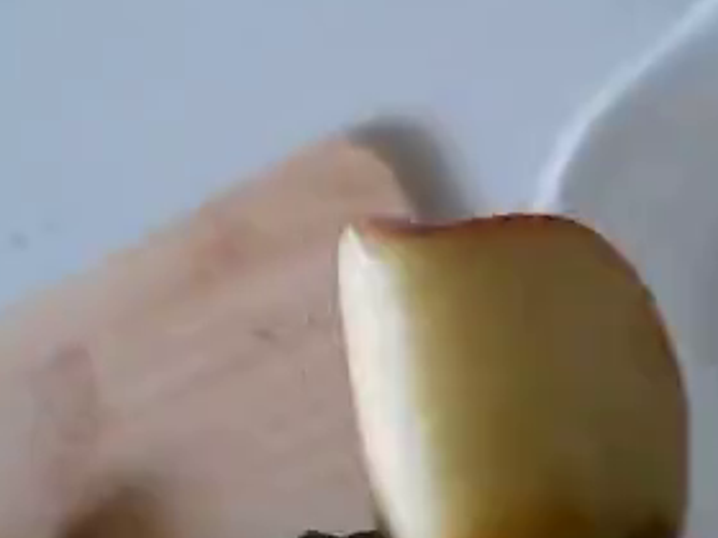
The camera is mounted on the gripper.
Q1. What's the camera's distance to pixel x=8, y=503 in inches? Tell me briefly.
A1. The camera is 9.7 in from pixel x=8, y=503.

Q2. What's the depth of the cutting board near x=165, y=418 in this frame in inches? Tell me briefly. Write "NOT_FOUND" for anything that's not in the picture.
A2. Approximately 9.4 in.

